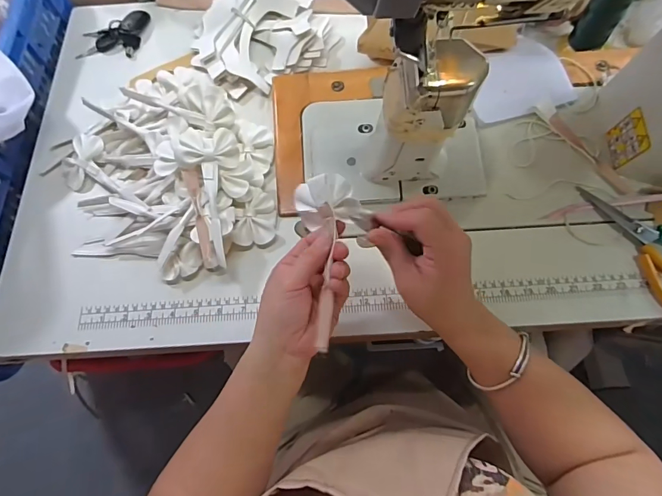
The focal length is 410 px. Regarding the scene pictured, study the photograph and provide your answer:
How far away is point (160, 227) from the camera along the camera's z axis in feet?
1.496

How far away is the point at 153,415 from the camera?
1.081 meters

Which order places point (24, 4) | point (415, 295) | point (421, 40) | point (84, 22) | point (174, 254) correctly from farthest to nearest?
point (84, 22)
point (24, 4)
point (174, 254)
point (415, 295)
point (421, 40)

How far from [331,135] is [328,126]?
0.013 m

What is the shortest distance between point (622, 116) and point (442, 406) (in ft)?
1.334

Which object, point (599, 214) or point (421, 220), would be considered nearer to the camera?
point (421, 220)

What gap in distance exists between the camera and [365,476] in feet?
0.999

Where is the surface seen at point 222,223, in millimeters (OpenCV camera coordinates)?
(-116, -26, 439)

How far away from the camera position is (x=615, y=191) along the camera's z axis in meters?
0.476

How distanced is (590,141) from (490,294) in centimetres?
22.7

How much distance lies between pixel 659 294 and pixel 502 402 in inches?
8.90

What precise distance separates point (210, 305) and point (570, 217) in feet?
1.372

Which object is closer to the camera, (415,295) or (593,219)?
(415,295)

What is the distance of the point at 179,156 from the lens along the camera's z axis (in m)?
0.441

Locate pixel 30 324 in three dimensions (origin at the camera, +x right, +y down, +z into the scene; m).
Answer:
(-0.320, 0.082, 0.440)

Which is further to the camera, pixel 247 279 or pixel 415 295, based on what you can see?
pixel 247 279

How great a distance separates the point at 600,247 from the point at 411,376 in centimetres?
27.2

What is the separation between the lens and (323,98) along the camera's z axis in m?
0.522

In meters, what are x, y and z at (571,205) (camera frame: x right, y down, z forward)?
(0.278, -0.049, 0.477)

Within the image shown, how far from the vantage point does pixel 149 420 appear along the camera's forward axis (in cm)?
108.0

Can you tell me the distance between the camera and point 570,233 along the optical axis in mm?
468

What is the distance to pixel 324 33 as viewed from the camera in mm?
572

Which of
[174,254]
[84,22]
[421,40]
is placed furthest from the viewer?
[84,22]
